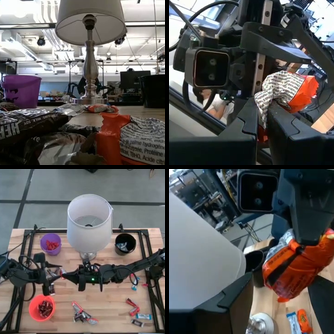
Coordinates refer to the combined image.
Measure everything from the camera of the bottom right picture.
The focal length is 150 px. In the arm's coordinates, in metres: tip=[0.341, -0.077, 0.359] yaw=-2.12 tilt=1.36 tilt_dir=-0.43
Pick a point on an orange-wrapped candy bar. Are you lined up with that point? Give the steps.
Orange-wrapped candy bar: pixel (303, 265)
Where the gripper would land if lowered straight down: (281, 278)
Offset right in the picture ≈ 0.020 m
Offset up in the picture ≈ -0.009 m, ignoring height (the point only appears above the landing spot because of the viewpoint)
Picture right, in the arm's axes = (cos(yaw), sin(yaw)) = (cos(-2.12), sin(-2.12)) = (-0.522, -0.853)
Picture up, in the arm's axes = (-sin(yaw), cos(yaw)) = (0.853, -0.522)
Move = offset right · picture right + offset up · picture up = 0.020 · (-0.522, -0.853) + (-0.009) · (0.853, -0.522) = (-0.018, -0.012) m
New position = tip + move = (0.341, -0.077) + (-0.018, -0.012) = (0.323, -0.089) m
Length of the move = √((-0.018)² + (-0.012)²) = 0.022 m
Lined up (within 0.02 m)? 0.022 ≥ 0.02, so no
